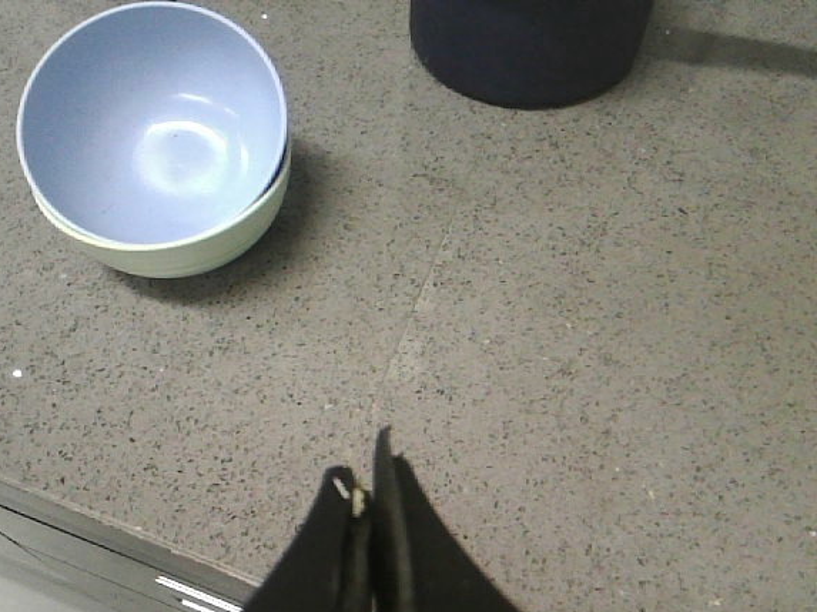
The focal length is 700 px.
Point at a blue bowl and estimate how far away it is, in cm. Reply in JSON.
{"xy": [153, 127], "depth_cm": 40.0}
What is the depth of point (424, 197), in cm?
41.6
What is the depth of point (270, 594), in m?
0.077
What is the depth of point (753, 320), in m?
0.361
